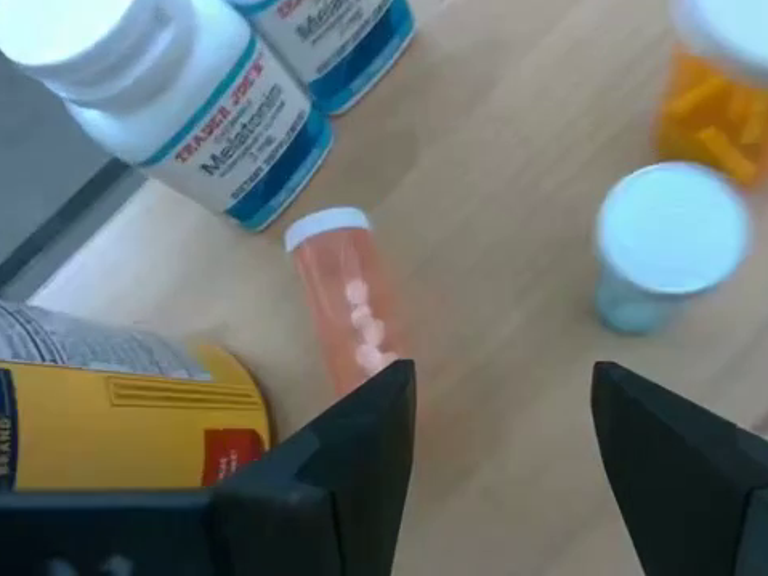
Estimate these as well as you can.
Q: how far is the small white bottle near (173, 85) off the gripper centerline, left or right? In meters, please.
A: left: 0.083 meters
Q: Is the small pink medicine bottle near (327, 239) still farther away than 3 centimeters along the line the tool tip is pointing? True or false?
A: true
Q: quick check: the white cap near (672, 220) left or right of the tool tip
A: right
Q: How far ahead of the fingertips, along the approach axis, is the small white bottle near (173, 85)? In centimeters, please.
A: about 4.4 centimeters
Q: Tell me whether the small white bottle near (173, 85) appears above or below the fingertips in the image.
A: above
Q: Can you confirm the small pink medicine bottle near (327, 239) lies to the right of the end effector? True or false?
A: false
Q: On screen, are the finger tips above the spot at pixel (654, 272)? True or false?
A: false
